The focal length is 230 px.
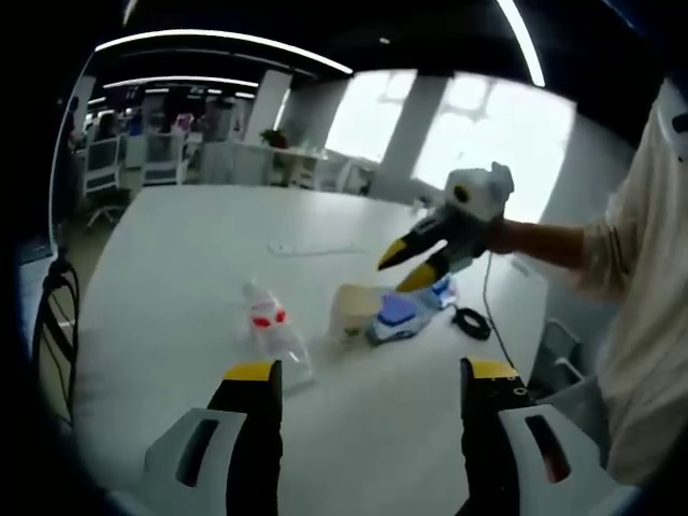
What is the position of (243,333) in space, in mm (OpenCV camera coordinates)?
(-178, 100, 289)

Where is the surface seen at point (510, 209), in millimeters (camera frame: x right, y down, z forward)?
(1555, -604, 2050)

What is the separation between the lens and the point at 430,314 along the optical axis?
19.30 inches

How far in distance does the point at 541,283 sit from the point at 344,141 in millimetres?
3894

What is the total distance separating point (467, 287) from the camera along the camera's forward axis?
70.7cm

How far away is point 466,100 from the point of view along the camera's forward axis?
7.051 feet

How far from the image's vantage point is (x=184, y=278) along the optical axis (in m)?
0.32

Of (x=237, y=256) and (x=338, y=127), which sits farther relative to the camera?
(x=338, y=127)

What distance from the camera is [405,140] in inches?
114.33

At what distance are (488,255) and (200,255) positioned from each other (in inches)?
54.79

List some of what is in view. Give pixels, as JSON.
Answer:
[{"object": "white table", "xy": [161, 247]}]

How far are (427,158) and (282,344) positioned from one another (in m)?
3.04

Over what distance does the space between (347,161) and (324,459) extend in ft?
10.65

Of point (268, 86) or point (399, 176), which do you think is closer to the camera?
point (399, 176)

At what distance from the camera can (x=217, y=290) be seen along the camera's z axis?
13.20 inches

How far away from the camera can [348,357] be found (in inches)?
12.83

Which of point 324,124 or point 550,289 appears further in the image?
point 324,124

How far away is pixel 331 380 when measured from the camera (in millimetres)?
280
